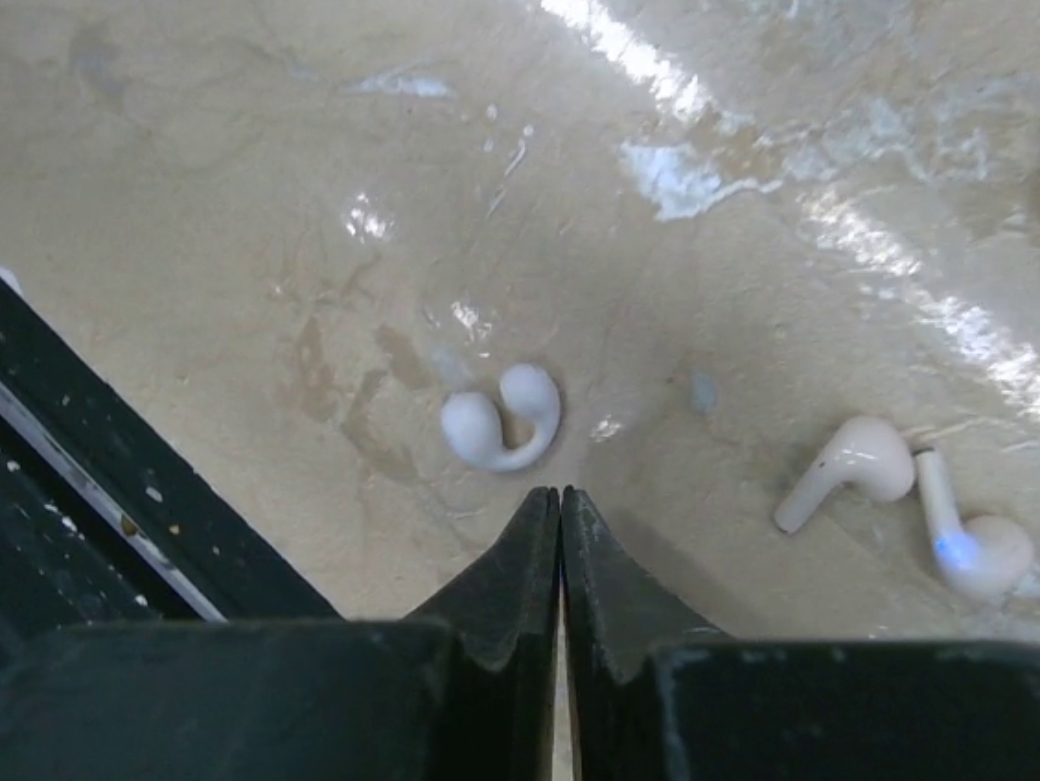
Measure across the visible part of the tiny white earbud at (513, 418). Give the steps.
Real size ≈ 2.9 cm
Endpoints: (453, 448), (559, 397)
Size in the image = √((559 − 453)² + (448 − 397)²) = 118 px
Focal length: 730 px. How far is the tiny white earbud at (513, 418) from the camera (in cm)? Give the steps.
Distance = focal length × real size / size in the image = 730 × 2.9 / 118 = 17.9 cm
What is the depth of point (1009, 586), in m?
0.14
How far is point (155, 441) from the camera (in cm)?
20.6
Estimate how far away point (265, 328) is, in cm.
19.0
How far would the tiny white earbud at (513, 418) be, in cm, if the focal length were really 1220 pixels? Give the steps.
Distance = focal length × real size / size in the image = 1220 × 2.9 / 118 = 30.0 cm
